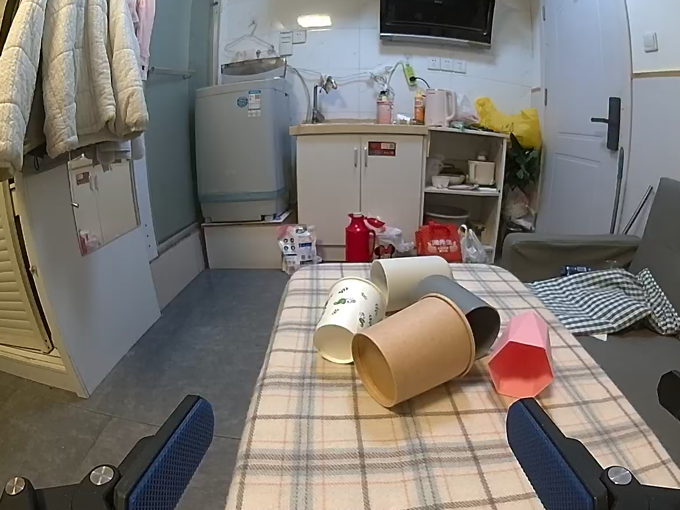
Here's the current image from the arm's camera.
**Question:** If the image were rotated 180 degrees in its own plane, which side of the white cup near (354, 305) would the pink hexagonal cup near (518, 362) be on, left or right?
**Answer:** Left.

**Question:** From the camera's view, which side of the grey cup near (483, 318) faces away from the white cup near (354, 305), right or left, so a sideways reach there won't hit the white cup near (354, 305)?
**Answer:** Right.

